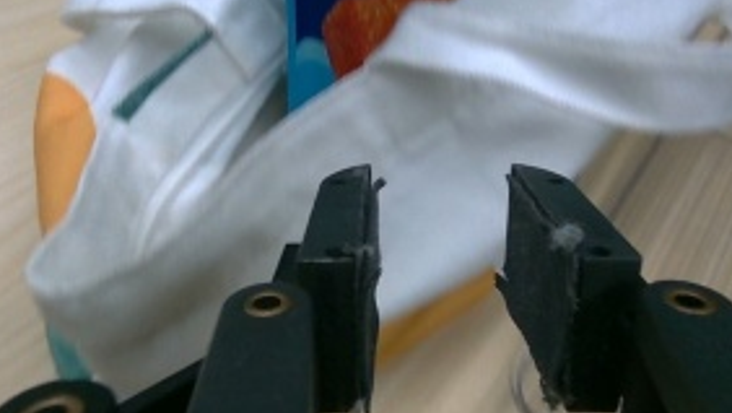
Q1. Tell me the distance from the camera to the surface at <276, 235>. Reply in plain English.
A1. About 15.0 centimeters from the camera.

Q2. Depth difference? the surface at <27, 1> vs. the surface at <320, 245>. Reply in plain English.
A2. 25.6 centimeters, approximately.

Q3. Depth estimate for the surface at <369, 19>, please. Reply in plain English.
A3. I'd estimate 18.7 centimeters.

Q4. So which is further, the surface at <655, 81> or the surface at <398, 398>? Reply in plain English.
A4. The surface at <398, 398> is deeper.

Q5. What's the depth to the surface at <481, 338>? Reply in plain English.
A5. The surface at <481, 338> sits about 22.8 centimeters away.

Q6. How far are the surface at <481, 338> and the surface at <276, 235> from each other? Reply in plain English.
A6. About 11.5 centimeters, straight-line.

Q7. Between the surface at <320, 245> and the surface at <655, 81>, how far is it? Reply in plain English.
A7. Roughly 11.1 centimeters.

